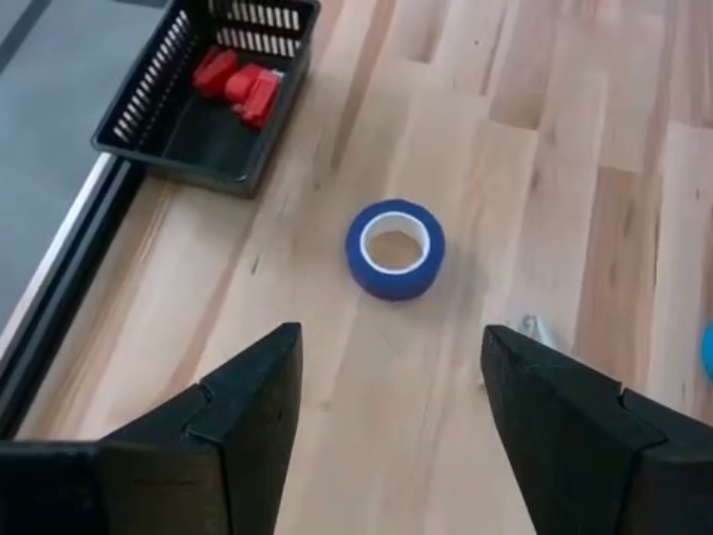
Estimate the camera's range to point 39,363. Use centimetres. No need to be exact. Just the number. 31
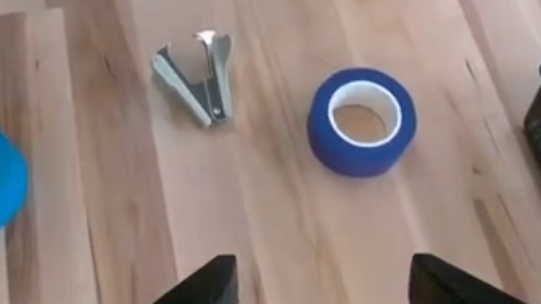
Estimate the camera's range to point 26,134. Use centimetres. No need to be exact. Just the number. 31
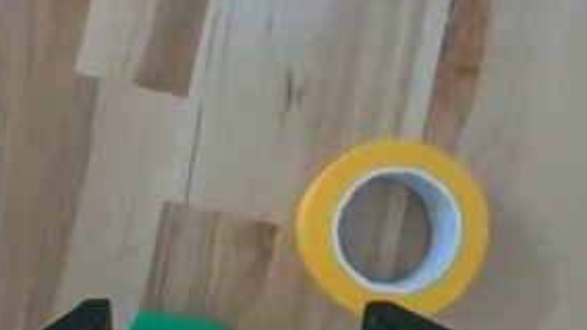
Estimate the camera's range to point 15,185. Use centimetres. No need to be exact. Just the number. 24
